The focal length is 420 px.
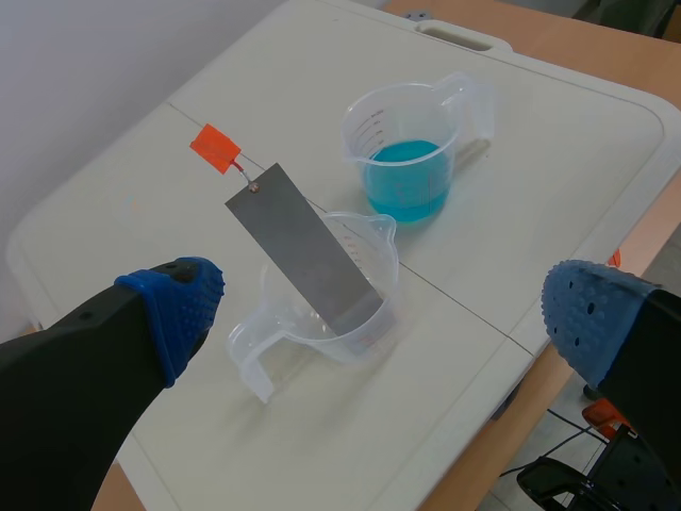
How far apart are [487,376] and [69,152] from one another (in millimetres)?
672

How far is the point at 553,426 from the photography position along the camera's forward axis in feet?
3.389

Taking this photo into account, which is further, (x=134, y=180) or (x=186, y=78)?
(x=186, y=78)

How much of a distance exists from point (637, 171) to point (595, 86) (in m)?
0.109

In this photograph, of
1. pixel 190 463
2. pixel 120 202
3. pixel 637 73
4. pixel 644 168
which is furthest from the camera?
pixel 637 73

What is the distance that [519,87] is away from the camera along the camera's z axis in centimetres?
42.4

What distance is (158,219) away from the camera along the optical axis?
1.505 feet

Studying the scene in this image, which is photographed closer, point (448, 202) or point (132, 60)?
point (448, 202)

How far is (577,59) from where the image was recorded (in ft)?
2.403

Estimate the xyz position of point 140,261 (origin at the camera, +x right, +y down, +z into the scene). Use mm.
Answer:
(-212, -2, 435)

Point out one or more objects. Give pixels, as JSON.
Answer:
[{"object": "plate", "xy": [303, 256]}, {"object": "blue beaker", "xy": [410, 149]}]

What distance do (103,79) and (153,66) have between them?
80 mm

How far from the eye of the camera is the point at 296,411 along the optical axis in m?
0.322

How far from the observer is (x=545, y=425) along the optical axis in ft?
3.407

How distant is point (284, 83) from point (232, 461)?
42.8 centimetres

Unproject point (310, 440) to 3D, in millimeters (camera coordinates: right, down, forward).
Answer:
(-25, 131, 309)

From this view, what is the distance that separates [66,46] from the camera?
1.864ft

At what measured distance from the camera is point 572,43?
2.473 ft
